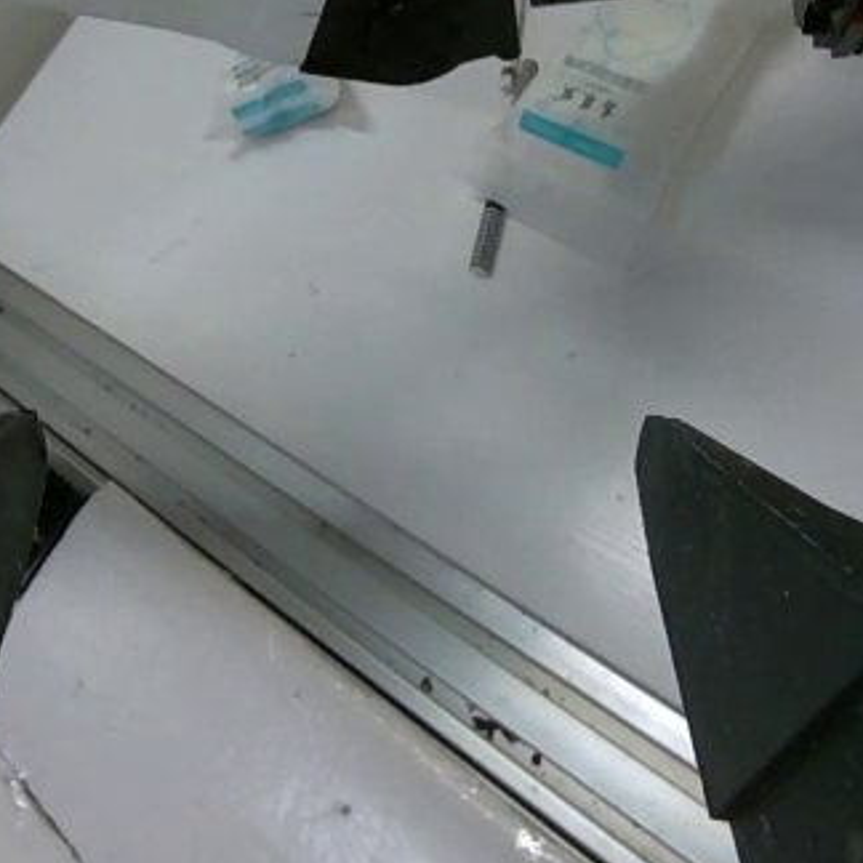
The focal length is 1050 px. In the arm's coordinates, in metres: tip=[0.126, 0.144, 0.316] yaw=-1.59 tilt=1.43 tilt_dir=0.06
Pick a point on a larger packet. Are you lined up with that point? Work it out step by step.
Larger packet: pixel (605, 115)
Going straight down, the gripper lands at: (790, 737)
Offset right in the picture ≈ -0.022 m
Offset up in the picture ≈ 0.271 m
Picture right, in the arm's axes = (cos(yaw), sin(yaw)) = (cos(-1.59), sin(-1.59)) = (-0.019, -1.000)
Picture up, in the arm's axes = (-sin(yaw), cos(yaw)) = (1.000, -0.019)
Move = offset right × picture right + offset up × picture up = -0.022 × (-0.019, -1.000) + 0.271 × (1.000, -0.019) = (0.271, 0.017) m
Target = tip + move = (0.126, 0.144) + (0.271, 0.017) = (0.397, 0.161) m
Distance to move = √(0.271² + 0.017²) = 0.272 m
Lined up (within 0.02 m)? 0.272 ≥ 0.02, so no
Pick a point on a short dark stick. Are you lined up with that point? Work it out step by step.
Short dark stick: pixel (486, 241)
Going straight down, the gripper lands at: (790, 737)
Offset right in the picture ≈ -0.102 m
Offset up in the picture ≈ 0.246 m
Picture right, in the arm's axes = (cos(yaw), sin(yaw)) = (cos(-1.59), sin(-1.59)) = (-0.019, -1.000)
Picture up, in the arm's axes = (-sin(yaw), cos(yaw)) = (1.000, -0.019)
Move = offset right × picture right + offset up × picture up = -0.102 × (-0.019, -1.000) + 0.246 × (1.000, -0.019) = (0.248, 0.097) m
Target = tip + move = (0.126, 0.144) + (0.248, 0.097) = (0.374, 0.241) m
Distance to move = √(0.248² + 0.097²) = 0.266 m
Lined up (within 0.02 m)? 0.266 ≥ 0.02, so no
